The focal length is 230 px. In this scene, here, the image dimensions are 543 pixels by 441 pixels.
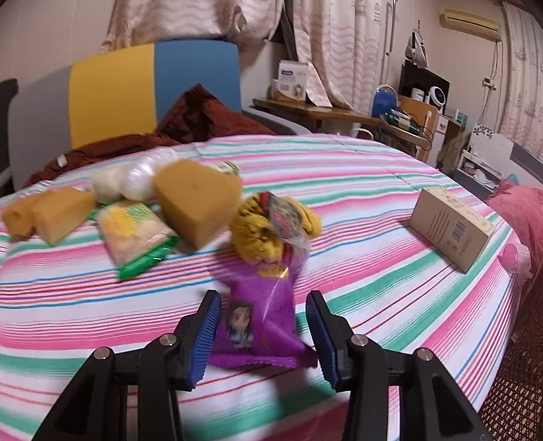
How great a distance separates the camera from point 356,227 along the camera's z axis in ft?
0.72

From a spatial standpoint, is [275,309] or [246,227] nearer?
[275,309]

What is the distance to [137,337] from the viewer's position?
0.340 feet

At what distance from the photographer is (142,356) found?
2.28 inches

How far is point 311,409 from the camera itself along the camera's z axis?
8.1 cm

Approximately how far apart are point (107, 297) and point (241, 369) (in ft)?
0.34

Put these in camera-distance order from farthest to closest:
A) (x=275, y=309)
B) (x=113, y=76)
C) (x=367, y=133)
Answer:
(x=367, y=133), (x=113, y=76), (x=275, y=309)

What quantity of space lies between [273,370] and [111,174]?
23.9 centimetres

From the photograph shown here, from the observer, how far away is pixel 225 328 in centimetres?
9.6

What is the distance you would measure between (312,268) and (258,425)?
0.383 feet

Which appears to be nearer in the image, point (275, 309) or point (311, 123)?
point (275, 309)

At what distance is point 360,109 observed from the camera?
142.5 centimetres

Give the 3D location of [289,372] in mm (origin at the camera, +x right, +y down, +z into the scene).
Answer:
(10, 78, 99)

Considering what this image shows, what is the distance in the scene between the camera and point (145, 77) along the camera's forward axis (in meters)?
0.68

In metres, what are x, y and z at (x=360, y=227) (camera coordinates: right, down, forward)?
(0.090, 0.006, 0.221)

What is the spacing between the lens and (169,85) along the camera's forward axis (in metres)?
0.74

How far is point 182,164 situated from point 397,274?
20.8cm

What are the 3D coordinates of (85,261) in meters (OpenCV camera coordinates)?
(-0.157, 0.032, 0.145)

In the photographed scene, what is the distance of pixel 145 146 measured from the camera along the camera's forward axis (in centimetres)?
49.7

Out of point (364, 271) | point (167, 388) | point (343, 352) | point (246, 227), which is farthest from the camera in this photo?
point (364, 271)

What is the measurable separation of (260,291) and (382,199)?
25.2 centimetres

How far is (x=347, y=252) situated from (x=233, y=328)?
12.8 cm

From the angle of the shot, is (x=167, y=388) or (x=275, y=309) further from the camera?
(x=275, y=309)
